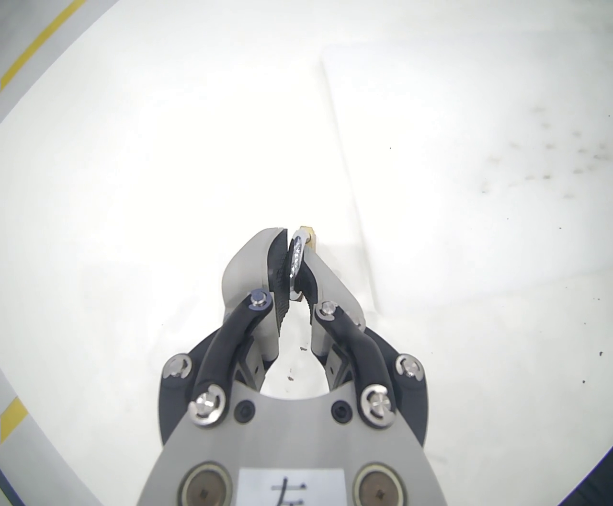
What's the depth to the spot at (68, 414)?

17.6 centimeters

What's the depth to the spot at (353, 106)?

16.4 centimeters

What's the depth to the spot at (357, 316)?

9.3 centimeters

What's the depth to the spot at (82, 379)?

17.5 centimeters

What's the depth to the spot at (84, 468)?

17.6 centimeters

